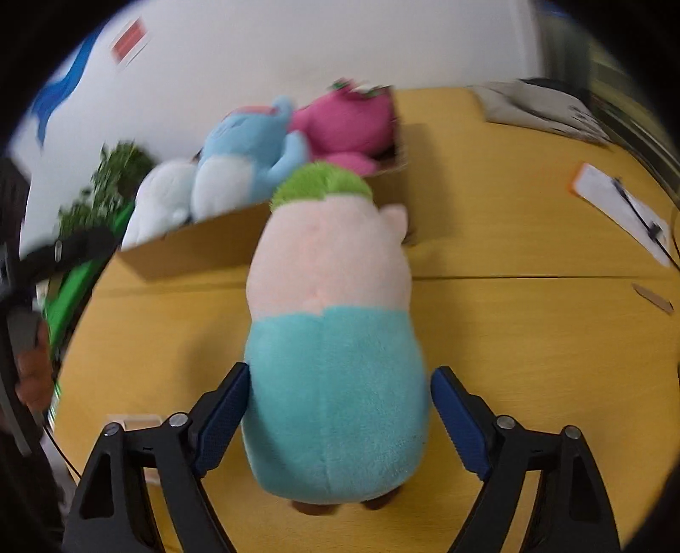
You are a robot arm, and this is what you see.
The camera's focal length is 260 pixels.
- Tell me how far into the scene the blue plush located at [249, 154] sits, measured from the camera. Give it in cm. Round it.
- 24 cm.
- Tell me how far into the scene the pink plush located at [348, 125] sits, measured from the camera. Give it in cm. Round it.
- 28 cm.
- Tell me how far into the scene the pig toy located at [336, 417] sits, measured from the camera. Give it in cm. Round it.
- 9 cm.
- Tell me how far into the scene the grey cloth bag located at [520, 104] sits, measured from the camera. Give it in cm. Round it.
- 33 cm.
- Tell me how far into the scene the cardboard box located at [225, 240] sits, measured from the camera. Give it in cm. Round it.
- 25 cm.
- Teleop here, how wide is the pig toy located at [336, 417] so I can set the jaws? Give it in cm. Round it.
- 8 cm.
